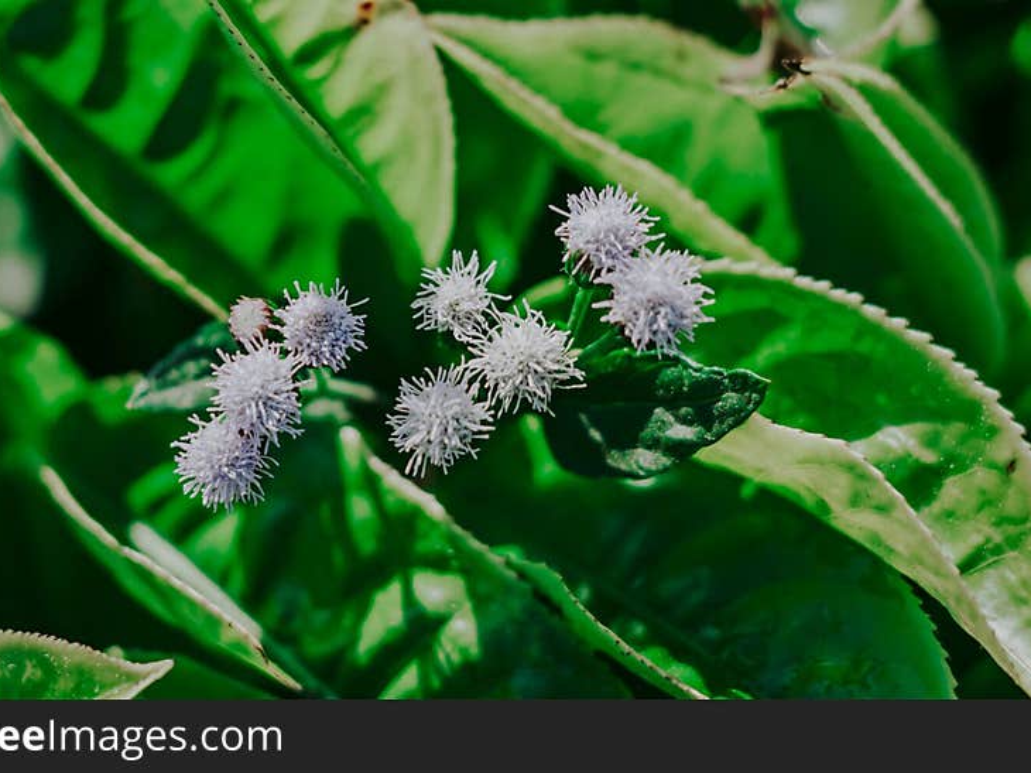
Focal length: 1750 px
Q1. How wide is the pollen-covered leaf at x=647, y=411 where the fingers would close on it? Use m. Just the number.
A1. 0.007

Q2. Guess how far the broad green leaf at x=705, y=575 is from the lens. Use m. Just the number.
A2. 0.117

